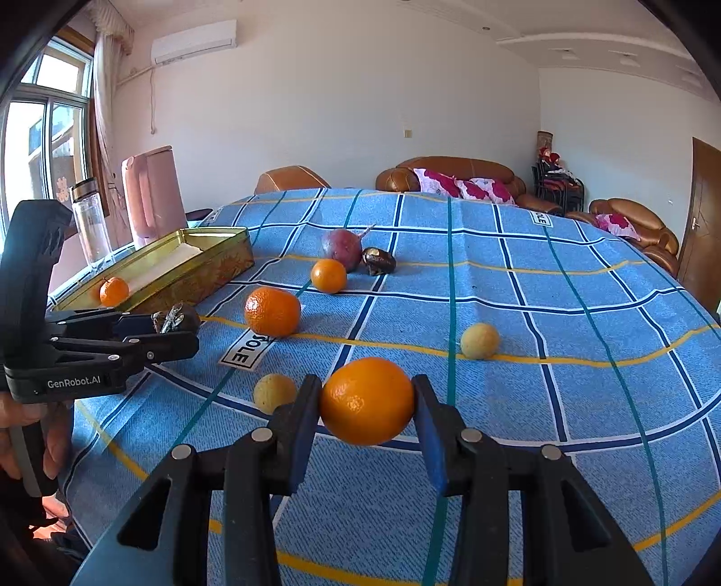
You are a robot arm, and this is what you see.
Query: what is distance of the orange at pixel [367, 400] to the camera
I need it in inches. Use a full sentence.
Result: In camera coordinates, the orange at pixel [367, 400] has a depth of 3.8 inches.
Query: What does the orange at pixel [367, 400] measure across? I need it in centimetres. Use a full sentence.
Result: The width of the orange at pixel [367, 400] is 3.6 centimetres.
